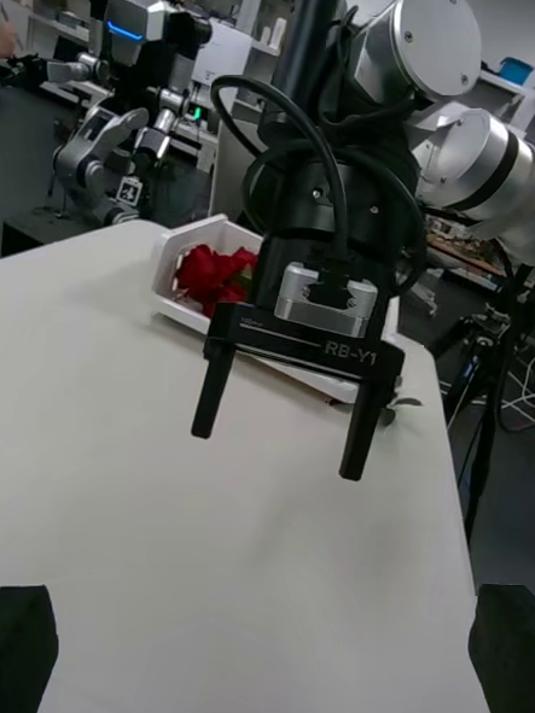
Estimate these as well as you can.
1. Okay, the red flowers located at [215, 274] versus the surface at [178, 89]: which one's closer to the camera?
Pretty sure it's the red flowers located at [215, 274].
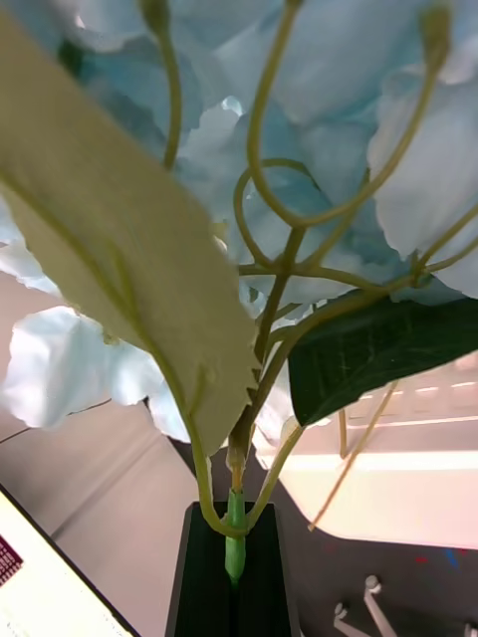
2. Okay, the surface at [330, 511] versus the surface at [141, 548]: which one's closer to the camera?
Pretty sure it's the surface at [330, 511].
